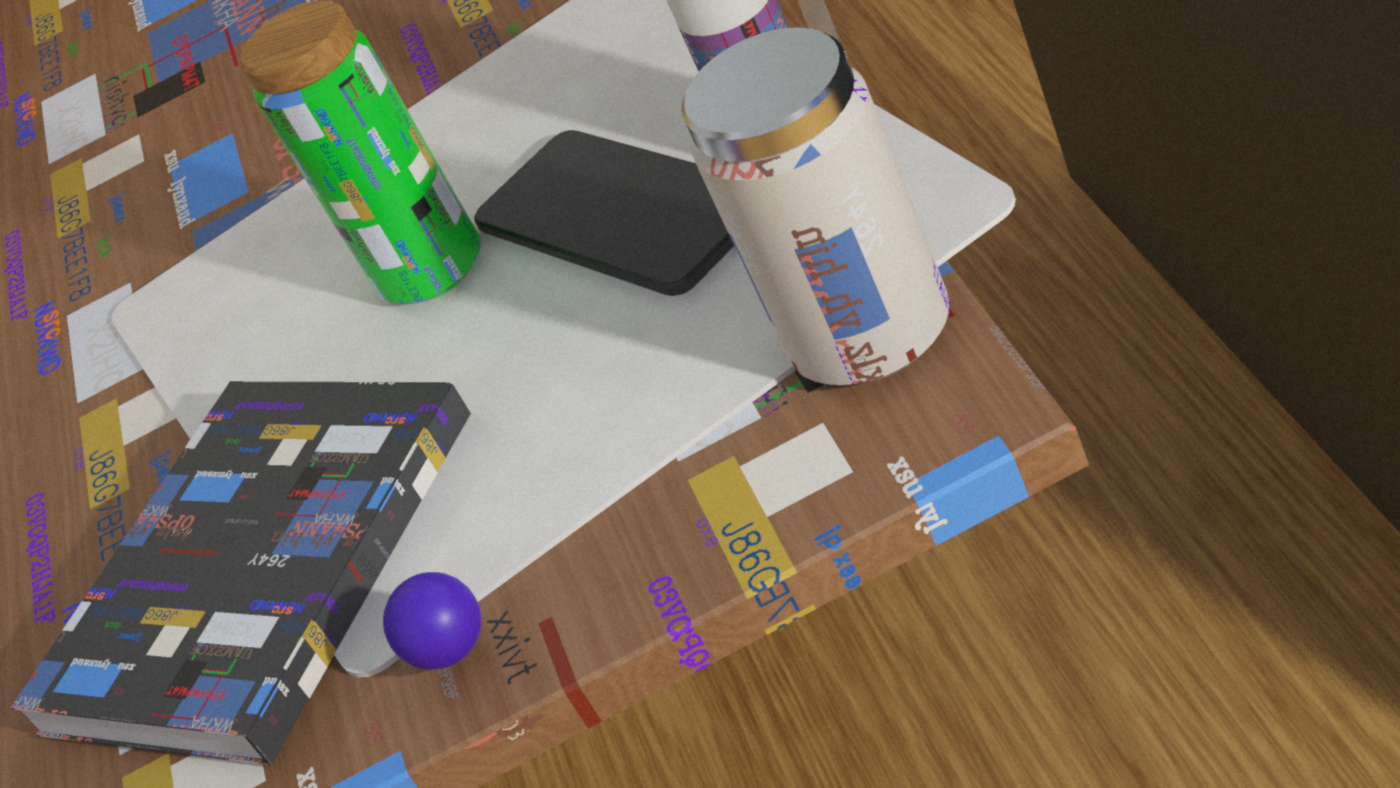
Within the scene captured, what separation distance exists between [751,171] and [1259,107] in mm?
745

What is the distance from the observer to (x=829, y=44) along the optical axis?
819mm

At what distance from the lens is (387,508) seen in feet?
3.011

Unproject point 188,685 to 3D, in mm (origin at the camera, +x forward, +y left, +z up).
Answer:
(875, 215, -123)

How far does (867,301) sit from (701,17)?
189 mm

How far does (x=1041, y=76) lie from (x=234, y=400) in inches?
46.10

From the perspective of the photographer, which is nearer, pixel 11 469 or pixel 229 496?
pixel 229 496

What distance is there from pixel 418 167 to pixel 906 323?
0.277m

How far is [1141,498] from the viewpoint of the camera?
5.760ft

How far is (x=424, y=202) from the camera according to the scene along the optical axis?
101.5cm

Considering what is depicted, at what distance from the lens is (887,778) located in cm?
164.6

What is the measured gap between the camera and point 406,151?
3.283 ft

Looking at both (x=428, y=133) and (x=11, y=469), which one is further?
(x=428, y=133)

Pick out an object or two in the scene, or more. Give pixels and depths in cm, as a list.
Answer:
- jar [816,205]: 81.6 cm
- phone [612,212]: 103.1 cm

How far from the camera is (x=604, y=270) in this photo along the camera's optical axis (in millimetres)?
1005

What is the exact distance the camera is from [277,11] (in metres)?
1.354

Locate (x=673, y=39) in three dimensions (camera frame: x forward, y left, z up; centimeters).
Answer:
(114.3, 1.5, 19.5)

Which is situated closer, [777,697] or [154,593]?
[154,593]
